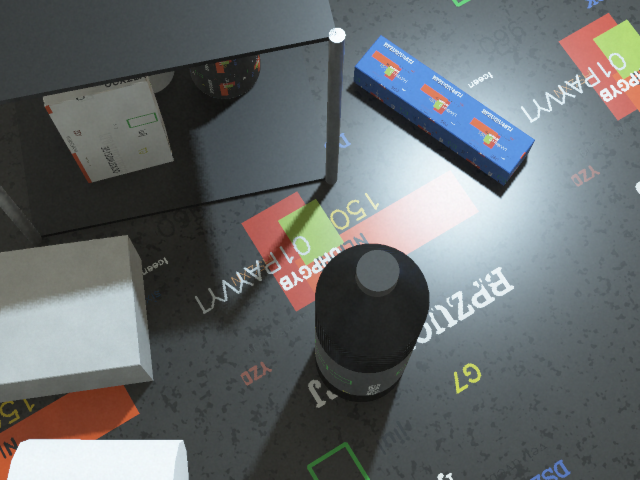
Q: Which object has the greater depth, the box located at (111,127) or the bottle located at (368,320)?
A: The box.
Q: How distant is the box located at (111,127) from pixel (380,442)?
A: Roughly 38.7 cm.
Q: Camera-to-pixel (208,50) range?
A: Roughly 81.1 cm.
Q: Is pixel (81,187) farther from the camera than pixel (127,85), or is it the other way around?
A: Pixel (81,187).
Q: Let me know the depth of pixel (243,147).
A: Roughly 111.2 cm.
